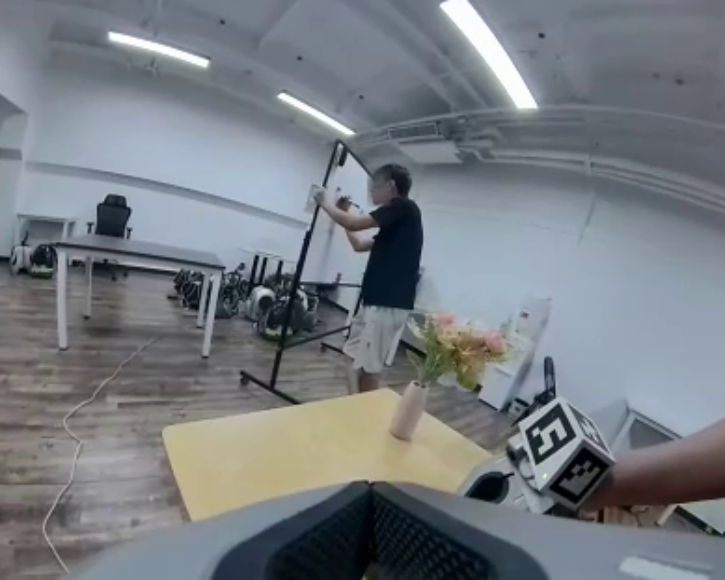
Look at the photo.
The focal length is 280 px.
[request] Please estimate how far the point at x=584, y=435 lies from the point at x=349, y=414. I need it in m.
[reply] About 0.508 metres.
[request] What's the z-distance of the point at x=584, y=435 from the camera? I need it in m.
[reply] About 0.186 metres.
[request] Say the depth of the point at x=263, y=476. I need it in m.
[reply] About 0.356 metres.
[request] Depth to the point at x=349, y=414, please. I need it in m.
[reply] About 0.607 metres.
[request] How far away from the viewer does the point at x=461, y=92 sit? I need it in m.
[reply] About 3.298 metres.
